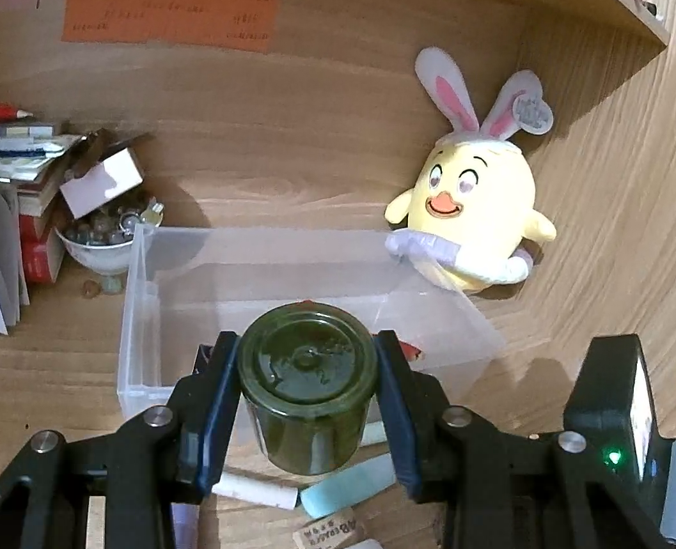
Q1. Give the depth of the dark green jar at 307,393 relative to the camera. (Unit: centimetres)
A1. 9.9 cm

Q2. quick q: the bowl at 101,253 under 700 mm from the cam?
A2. yes

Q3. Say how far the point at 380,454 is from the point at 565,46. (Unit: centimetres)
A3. 46.7 cm

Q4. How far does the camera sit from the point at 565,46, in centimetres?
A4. 35.0 cm

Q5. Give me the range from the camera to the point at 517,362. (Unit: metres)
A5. 0.377 m

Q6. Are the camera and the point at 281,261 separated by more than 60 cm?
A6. no

